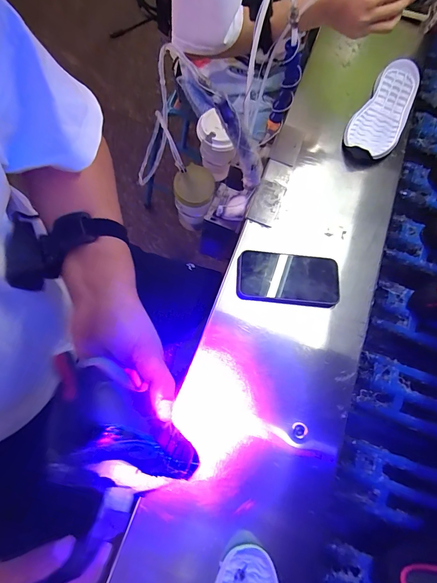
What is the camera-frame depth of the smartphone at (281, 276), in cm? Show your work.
Edges: (236, 273), (339, 284)
Physical span across the line of sight: about 16.6 cm
Span in pixels = sqrt((339 - 236)^2 + (284 - 273)^2) = 104 px
Focal length: about 340 px
Depth = focal length * physical span / span in pixels = 340 * 16.6 / 104 = 54.3 cm
